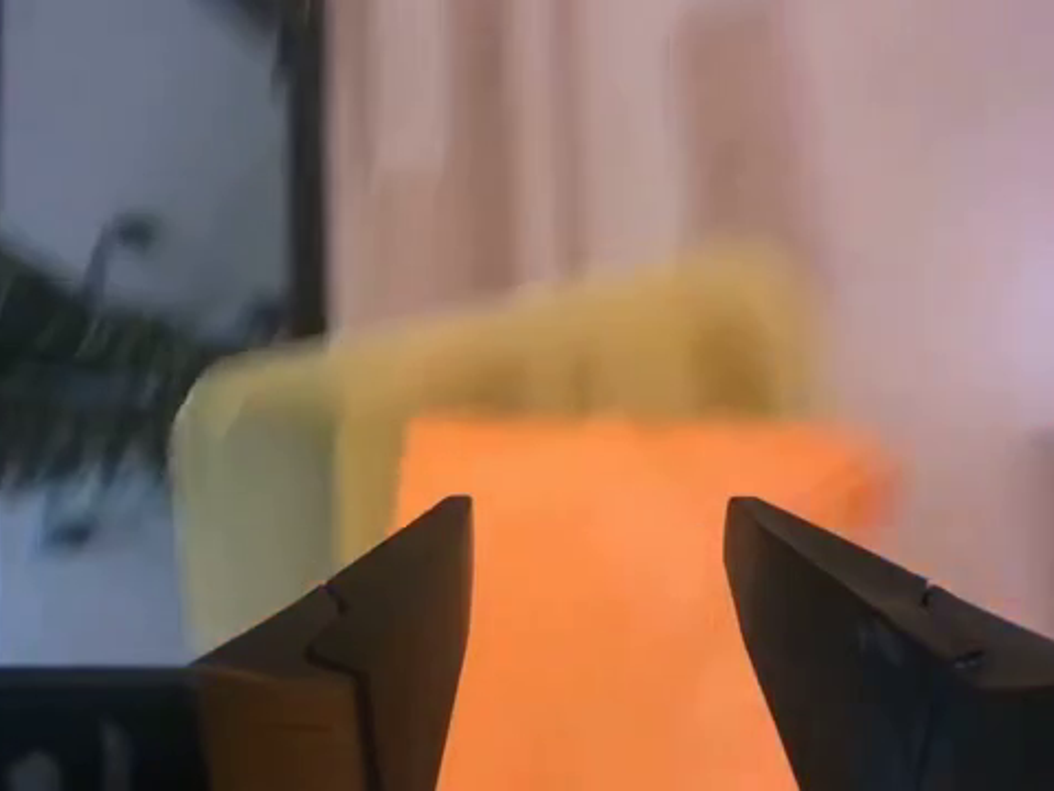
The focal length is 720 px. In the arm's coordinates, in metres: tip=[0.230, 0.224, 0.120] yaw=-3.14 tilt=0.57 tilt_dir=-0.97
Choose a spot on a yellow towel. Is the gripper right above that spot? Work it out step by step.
Yellow towel: at (668, 341)
Spot straight below the gripper: (681, 504)
Offset right in the picture ≈ -0.009 m
Offset up in the picture ≈ 0.050 m
Picture right, in the arm's axes = (cos(yaw), sin(yaw)) = (cos(-3.14), sin(-3.14)) = (-1.000, -0.002)
Picture up, in the arm's axes = (-sin(yaw), cos(yaw)) = (0.002, -1.000)
Move = offset right · picture right + offset up · picture up = -0.009 · (-1.000, -0.002) + 0.050 · (0.002, -1.000) = (0.009, -0.050) m
Target = tip + move = (0.230, 0.224) + (0.009, -0.050) = (0.239, 0.174) m
Distance to move = √(0.009² + (-0.050)²) = 0.051 m
Lined up (within 0.02 m)? 0.051 ≥ 0.02, so no
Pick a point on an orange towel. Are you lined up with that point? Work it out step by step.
Orange towel: at (609, 699)
Spot straight below the gripper: (681, 504)
Offset right in the picture ≈ -0.024 m
Offset up in the picture ≈ -0.056 m
Picture right, in the arm's axes = (cos(yaw), sin(yaw)) = (cos(-3.14), sin(-3.14)) = (-1.000, -0.002)
Picture up, in the arm's axes = (-sin(yaw), cos(yaw)) = (0.002, -1.000)
Move = offset right · picture right + offset up · picture up = -0.024 · (-1.000, -0.002) + (-0.056) · (0.002, -1.000) = (0.024, 0.056) m
Target = tip + move = (0.230, 0.224) + (0.024, 0.056) = (0.254, 0.280) m
Distance to move = √(0.024² + 0.056²) = 0.061 m
Lined up (within 0.02 m)? 0.061 ≥ 0.02, so no
